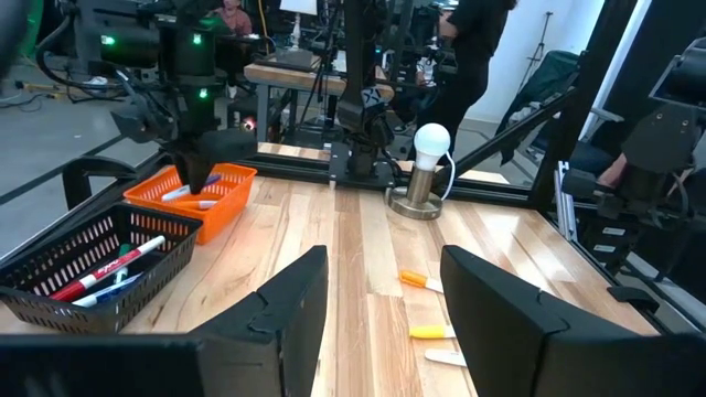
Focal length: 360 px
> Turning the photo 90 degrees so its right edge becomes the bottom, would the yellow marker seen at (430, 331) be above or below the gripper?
below
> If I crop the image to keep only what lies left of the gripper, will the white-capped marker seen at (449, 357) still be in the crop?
no
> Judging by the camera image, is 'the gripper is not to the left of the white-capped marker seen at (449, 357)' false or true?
false
